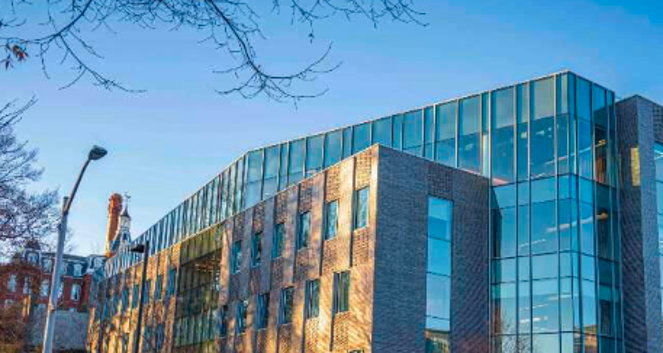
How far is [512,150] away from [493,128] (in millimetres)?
1457

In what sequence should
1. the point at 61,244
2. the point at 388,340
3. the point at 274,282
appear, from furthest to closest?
the point at 274,282
the point at 388,340
the point at 61,244

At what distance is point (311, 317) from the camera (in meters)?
34.7

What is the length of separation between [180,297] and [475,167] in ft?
70.4

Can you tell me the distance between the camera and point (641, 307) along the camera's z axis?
105 ft

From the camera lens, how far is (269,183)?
4536 cm

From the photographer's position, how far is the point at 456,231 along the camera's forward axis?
33.3m

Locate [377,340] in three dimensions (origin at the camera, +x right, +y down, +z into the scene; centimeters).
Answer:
(166, 586, 3030)

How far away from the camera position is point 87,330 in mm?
72036

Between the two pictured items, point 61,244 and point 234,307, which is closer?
point 61,244

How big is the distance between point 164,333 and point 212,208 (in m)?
7.92

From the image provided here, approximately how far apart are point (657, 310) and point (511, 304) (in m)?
5.66

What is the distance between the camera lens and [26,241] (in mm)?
29405

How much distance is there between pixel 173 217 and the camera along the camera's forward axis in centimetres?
6177

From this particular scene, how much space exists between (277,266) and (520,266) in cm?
1116

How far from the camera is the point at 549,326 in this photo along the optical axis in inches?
1238

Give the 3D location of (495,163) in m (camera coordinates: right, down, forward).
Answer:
(6.74, -0.54, 34.82)

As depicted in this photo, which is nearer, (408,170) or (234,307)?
(408,170)

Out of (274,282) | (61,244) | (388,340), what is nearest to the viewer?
(61,244)

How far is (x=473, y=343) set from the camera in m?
32.5

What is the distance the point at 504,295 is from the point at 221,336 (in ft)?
52.2

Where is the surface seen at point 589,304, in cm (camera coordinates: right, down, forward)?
(969, 479, 3141)

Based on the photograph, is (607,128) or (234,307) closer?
(607,128)
